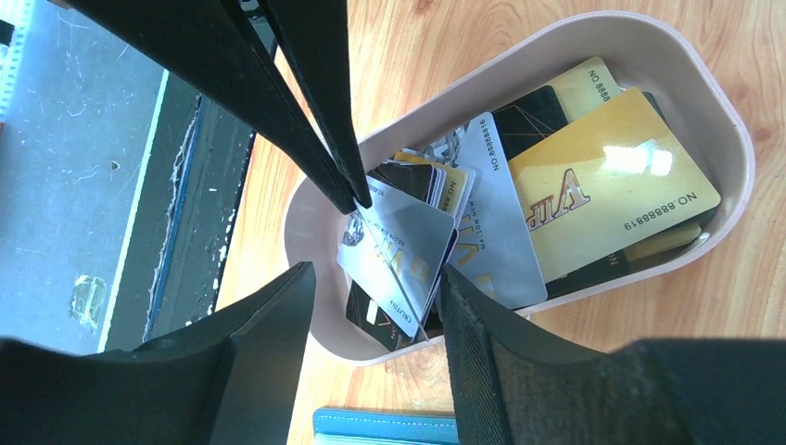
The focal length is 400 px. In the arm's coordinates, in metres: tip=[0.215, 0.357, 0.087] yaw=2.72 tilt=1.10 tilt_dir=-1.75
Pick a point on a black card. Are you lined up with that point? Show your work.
Black card: at (530, 118)
Spot straight below the gripper: (406, 275)
Error right in the picture: about 0.055 m
Error up in the picture: about 0.068 m
Picture right, in the arm's axes = (cos(yaw), sin(yaw)) = (cos(2.72), sin(2.72)) = (-0.912, 0.409)
Picture up, in the arm's axes = (-sin(yaw), cos(yaw)) = (-0.409, -0.912)
Move = error right * picture right + error up * picture up = 0.055 * (-0.912, 0.409) + 0.068 * (-0.409, -0.912) = (-0.078, -0.040) m
Target = tip + move = (0.215, 0.357) + (-0.078, -0.040) = (0.137, 0.317) m
Distance to move = sqrt((-0.078)^2 + (-0.040)^2) = 0.088 m
Lined up (within 0.02 m)? 0.088 >= 0.02, so no
